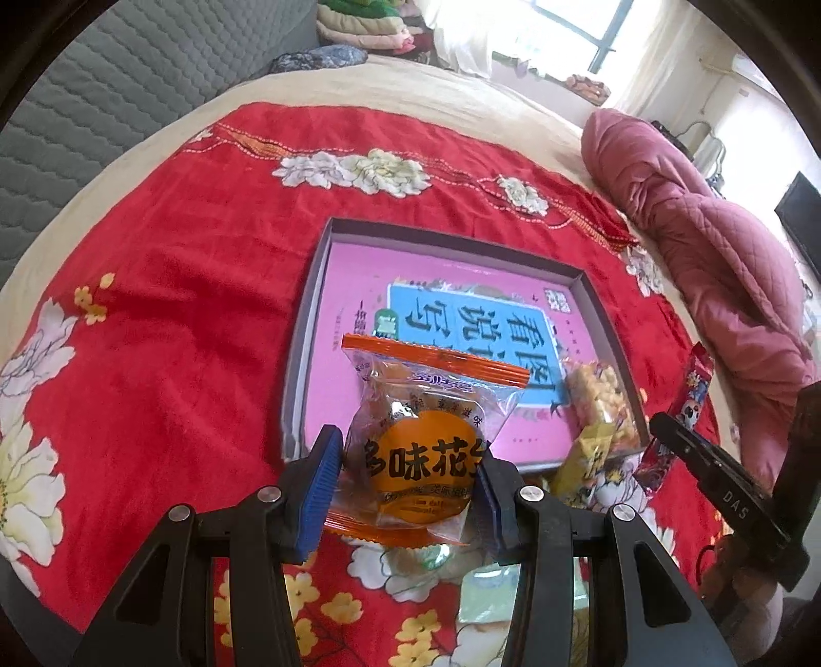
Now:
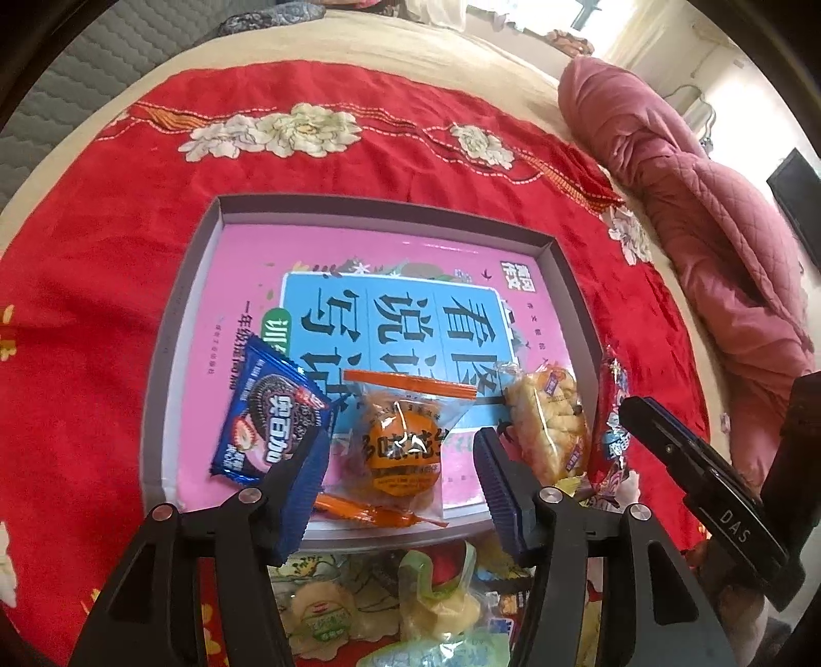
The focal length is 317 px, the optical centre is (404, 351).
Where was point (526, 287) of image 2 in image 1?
[563, 309]
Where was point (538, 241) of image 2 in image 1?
[572, 274]
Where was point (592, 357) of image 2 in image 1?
[618, 364]
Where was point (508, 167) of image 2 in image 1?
[544, 214]
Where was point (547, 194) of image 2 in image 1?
[576, 237]
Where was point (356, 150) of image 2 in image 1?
[429, 194]
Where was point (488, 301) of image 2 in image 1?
[537, 317]
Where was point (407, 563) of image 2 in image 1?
hidden
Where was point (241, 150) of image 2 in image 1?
[332, 183]
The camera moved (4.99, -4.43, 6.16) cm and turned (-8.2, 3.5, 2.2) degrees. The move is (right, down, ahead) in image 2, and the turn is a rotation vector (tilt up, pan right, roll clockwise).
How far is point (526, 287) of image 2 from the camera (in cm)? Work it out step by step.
Match in image 1: (563, 309)
Lens distortion: too large to triangulate
Estimated depth ≈ 26.3 cm
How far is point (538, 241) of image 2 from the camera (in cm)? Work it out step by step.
Match in image 1: (572, 274)
Lens distortion: too large to triangulate
Estimated depth ≈ 26.9 cm
